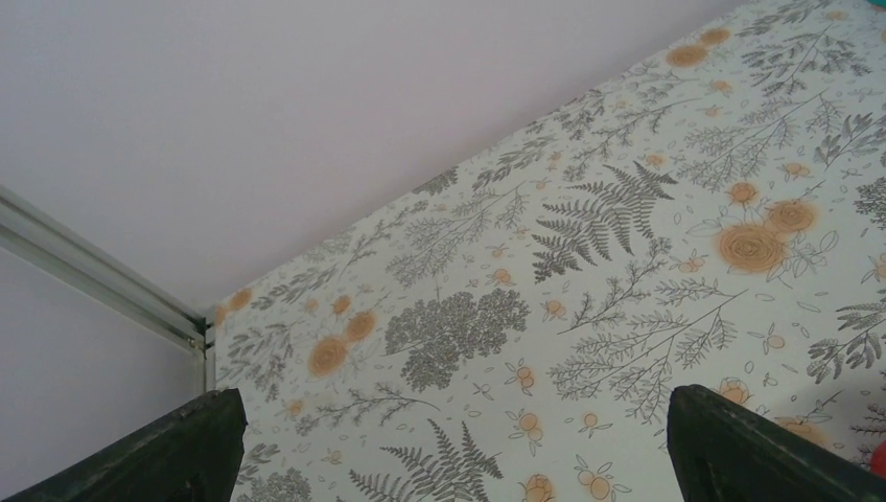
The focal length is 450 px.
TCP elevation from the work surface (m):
0.236
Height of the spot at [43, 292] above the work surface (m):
0.141
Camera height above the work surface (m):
0.326
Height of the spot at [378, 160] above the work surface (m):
0.046
